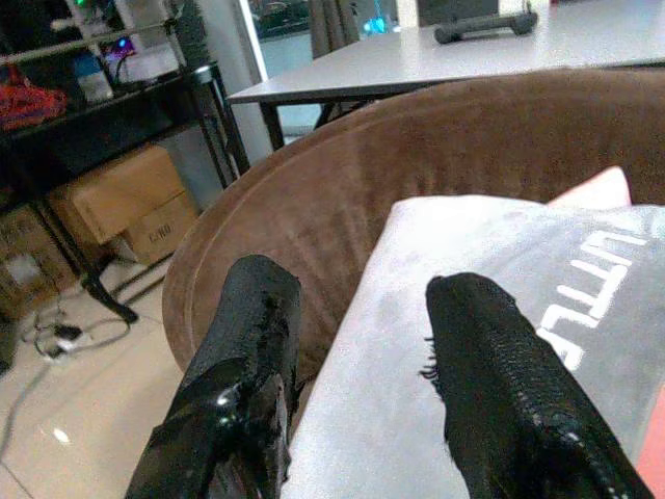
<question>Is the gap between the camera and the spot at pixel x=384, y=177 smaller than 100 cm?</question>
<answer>yes</answer>
